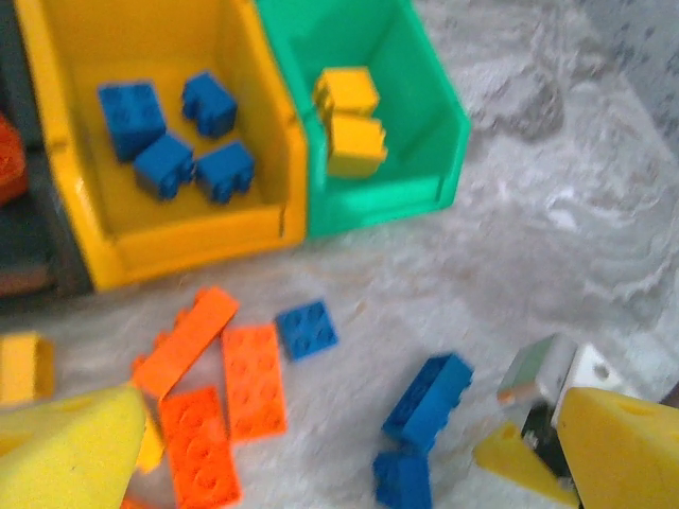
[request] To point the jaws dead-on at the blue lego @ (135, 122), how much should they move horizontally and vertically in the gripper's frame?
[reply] Left by 125mm, then up by 38mm
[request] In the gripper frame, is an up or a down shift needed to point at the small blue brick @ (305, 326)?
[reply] Down
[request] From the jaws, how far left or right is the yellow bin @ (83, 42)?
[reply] Left by 174mm
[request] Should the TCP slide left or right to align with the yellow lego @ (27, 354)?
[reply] Left
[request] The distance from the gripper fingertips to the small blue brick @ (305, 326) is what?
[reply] Roughly 169mm
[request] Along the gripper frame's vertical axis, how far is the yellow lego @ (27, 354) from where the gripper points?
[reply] Down by 56mm
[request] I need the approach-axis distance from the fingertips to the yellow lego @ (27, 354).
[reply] Roughly 87mm
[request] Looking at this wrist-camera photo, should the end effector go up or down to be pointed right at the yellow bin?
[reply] Up
